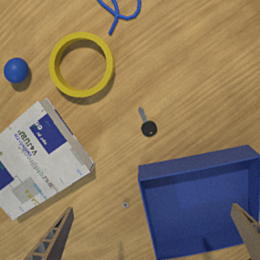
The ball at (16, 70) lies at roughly 31.9 cm from the camera.
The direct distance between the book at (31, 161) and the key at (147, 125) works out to 18.8 cm.
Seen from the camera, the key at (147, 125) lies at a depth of 36.5 cm.
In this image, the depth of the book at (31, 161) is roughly 35.7 cm.
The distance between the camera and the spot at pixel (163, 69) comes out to 34.6 cm.
